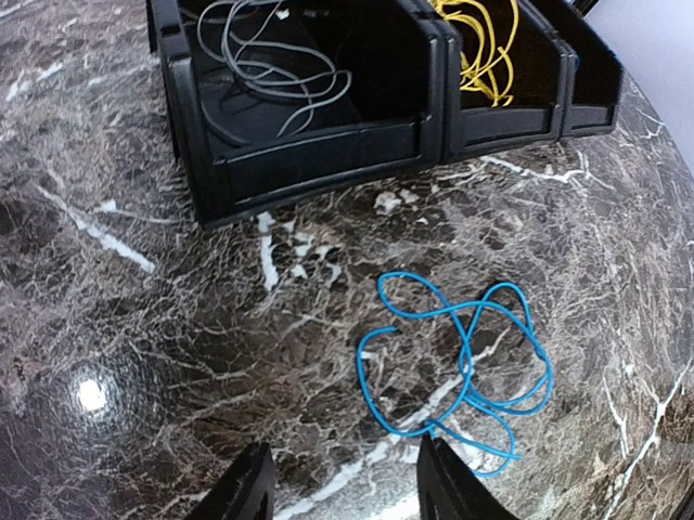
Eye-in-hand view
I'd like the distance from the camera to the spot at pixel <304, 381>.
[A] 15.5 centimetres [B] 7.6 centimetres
A
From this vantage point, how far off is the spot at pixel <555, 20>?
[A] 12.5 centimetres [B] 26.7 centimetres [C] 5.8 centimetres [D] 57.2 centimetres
B
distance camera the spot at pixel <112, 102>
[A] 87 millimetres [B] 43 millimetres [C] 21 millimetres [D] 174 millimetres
D
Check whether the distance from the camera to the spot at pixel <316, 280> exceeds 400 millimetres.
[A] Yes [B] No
B
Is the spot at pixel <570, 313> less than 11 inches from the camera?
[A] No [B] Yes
B
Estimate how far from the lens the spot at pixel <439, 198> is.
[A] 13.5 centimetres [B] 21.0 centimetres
B
